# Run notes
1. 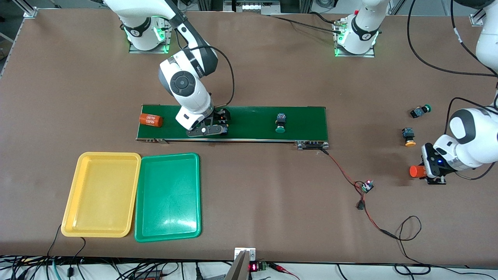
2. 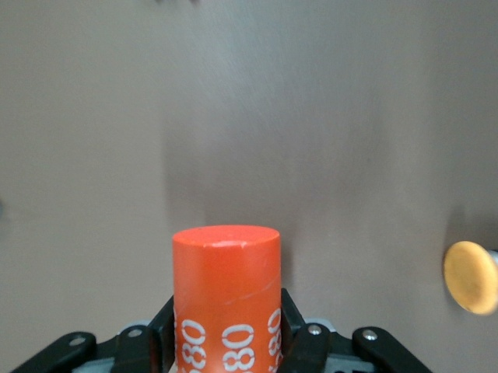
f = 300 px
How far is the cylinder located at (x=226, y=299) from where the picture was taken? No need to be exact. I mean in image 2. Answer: Approximately 11 centimetres
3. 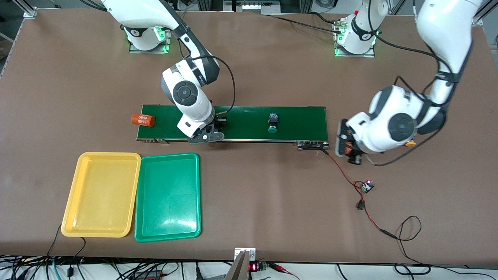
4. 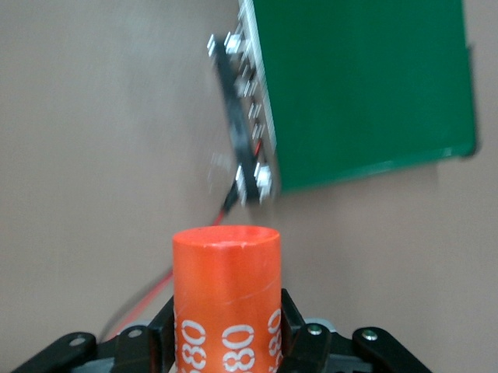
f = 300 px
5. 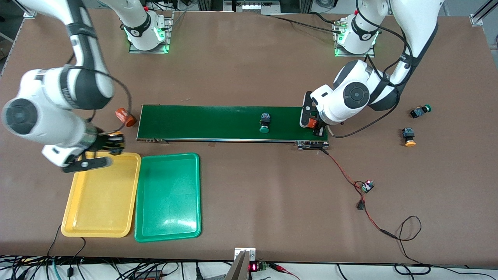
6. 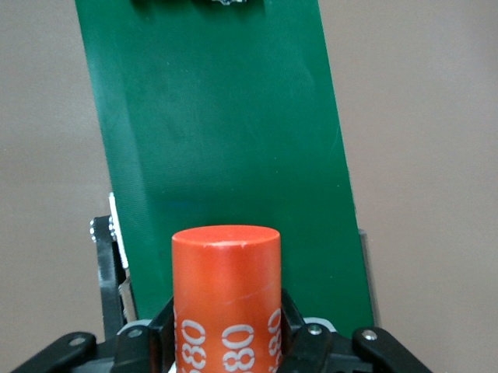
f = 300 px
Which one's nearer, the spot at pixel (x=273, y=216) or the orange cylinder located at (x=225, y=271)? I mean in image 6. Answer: The orange cylinder located at (x=225, y=271)
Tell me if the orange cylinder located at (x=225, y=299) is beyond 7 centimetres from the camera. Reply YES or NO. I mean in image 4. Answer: YES
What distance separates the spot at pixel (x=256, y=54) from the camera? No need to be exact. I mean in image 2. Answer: Approximately 19 centimetres
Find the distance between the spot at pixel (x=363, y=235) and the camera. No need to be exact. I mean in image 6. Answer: Approximately 20 centimetres
